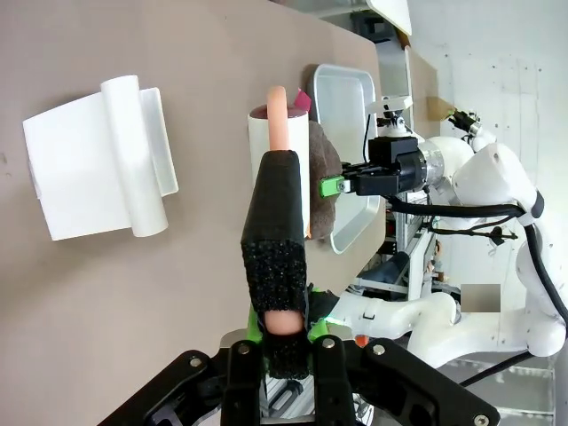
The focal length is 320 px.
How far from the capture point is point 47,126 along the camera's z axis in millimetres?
183

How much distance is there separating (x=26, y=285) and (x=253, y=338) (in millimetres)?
216

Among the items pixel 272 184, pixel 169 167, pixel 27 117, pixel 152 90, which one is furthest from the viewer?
pixel 169 167

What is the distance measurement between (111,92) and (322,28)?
0.509 meters

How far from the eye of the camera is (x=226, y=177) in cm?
38.5

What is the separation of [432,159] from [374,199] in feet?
1.137

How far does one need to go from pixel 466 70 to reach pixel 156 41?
385.5 centimetres

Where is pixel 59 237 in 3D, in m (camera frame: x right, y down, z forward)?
(-0.189, 0.006, 0.215)

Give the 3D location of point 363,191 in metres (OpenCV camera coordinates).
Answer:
(0.099, -0.052, 0.422)

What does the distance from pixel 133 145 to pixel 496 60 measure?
158.22 inches

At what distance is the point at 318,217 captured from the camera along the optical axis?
0.419m

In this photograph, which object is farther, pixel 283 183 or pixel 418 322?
pixel 418 322

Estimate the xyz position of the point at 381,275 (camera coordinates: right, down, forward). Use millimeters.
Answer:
(701, 354, 2376)

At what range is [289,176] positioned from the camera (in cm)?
14.0

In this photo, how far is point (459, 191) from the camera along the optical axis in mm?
467

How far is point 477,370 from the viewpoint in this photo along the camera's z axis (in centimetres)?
314.0

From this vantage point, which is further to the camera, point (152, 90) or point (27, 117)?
point (152, 90)

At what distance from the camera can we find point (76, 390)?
9.18 inches

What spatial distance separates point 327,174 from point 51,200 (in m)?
0.316

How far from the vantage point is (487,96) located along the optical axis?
2949 millimetres

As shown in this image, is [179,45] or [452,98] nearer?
[179,45]

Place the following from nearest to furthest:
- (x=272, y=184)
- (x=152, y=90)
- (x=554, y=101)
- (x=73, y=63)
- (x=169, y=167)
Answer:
(x=272, y=184)
(x=73, y=63)
(x=152, y=90)
(x=169, y=167)
(x=554, y=101)

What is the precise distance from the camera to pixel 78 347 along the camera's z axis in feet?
0.782
